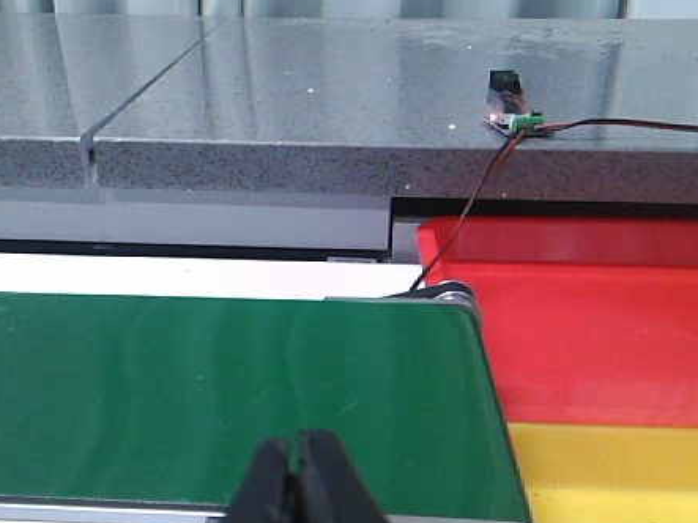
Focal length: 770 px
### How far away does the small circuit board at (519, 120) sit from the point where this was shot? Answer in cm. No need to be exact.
56

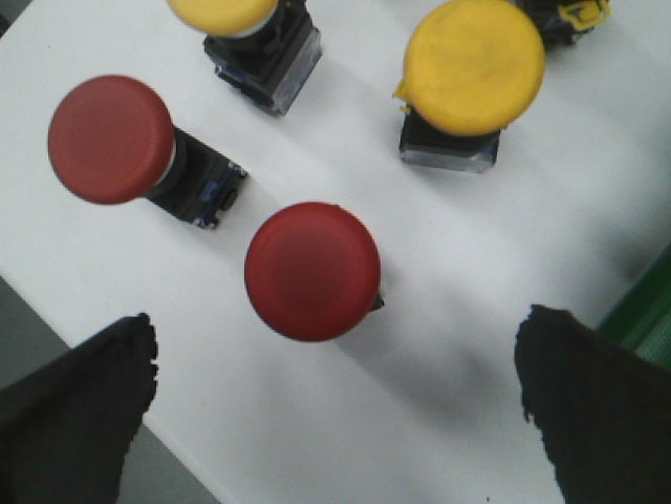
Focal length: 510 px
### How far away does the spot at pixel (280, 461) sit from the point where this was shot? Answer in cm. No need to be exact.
21

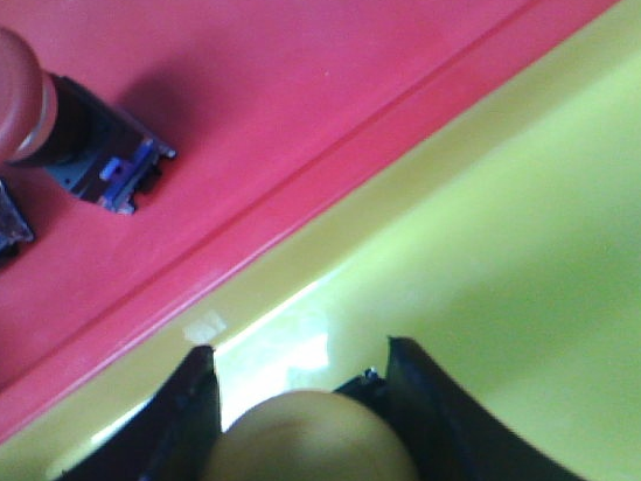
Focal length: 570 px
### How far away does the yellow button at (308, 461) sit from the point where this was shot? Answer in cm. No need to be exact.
9

